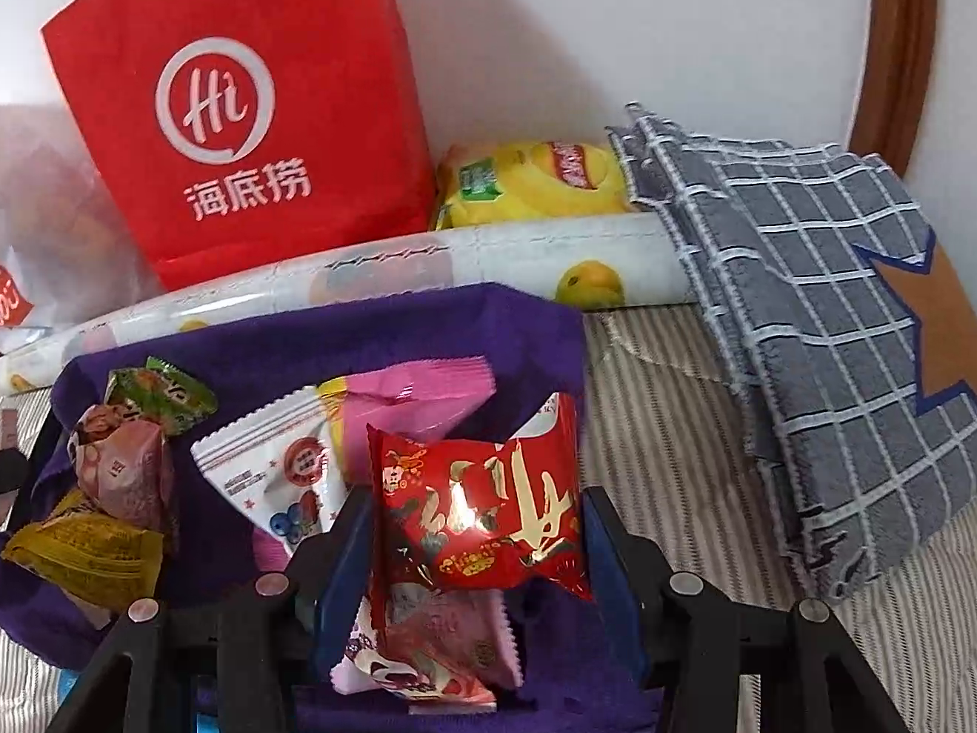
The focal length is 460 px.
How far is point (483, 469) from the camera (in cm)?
11.0
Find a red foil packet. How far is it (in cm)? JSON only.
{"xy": [478, 512], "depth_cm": 10.5}
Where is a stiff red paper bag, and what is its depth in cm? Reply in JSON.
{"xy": [235, 74], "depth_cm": 18.5}
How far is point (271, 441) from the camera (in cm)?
10.9
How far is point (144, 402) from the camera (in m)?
0.20
